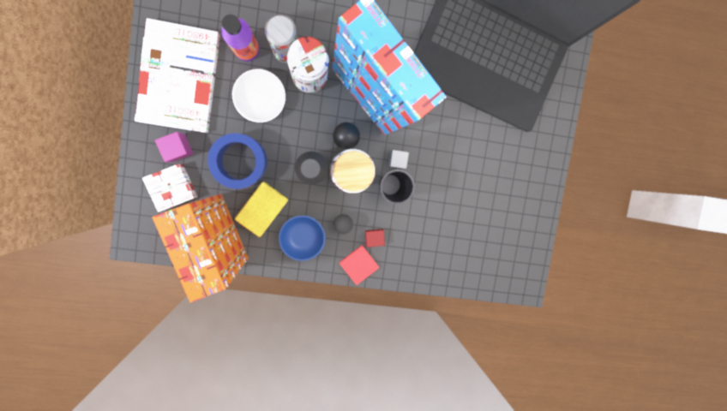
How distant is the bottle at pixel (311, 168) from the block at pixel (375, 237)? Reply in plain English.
Straight-line distance, the block at pixel (375, 237) to the bottle at pixel (311, 168): 29.1 centimetres.

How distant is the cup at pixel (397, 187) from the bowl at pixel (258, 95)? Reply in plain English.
Straight-line distance, the bowl at pixel (258, 95) to the cup at pixel (397, 187): 34.9 centimetres.

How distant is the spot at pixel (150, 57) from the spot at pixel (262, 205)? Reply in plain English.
Straight-line distance, the spot at pixel (262, 205) to the spot at pixel (150, 57): 35.8 centimetres.

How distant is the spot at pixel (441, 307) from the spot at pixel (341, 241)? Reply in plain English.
Straight-line distance, the spot at pixel (341, 241) to the spot at pixel (441, 307): 99.0 centimetres.

